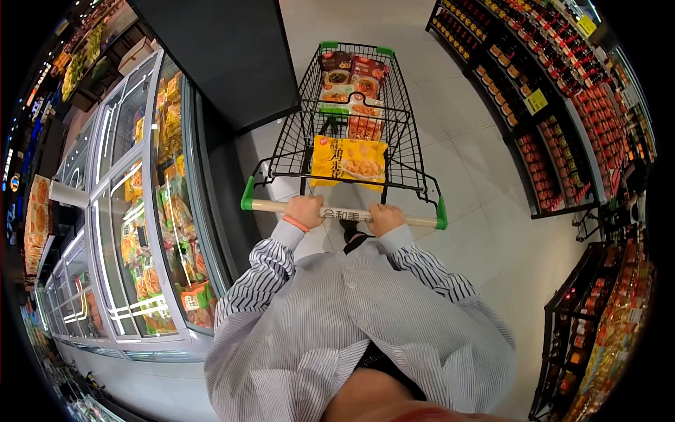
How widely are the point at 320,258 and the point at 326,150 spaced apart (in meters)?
0.363

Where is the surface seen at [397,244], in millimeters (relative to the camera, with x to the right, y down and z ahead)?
(144, 76, 469)

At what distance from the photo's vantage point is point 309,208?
0.483 metres

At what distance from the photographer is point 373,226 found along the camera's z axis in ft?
1.648

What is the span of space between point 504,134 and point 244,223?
2.346 m

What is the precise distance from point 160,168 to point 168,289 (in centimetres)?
90.7

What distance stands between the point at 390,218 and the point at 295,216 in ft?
0.699

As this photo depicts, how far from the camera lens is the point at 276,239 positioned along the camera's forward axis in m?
0.459

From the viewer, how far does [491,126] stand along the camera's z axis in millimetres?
1524

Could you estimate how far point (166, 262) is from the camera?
549 millimetres

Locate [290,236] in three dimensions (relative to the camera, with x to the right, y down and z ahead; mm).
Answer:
(-94, 56, 461)

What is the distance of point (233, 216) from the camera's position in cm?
132.3

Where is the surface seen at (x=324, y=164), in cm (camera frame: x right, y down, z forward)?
(-3.1, -15.0, 69.3)

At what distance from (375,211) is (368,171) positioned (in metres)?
0.252

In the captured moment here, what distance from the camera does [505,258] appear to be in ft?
4.334

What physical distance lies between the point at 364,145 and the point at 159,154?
116.5 cm

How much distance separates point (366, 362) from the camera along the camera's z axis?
6.47 inches

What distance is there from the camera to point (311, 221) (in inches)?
19.30
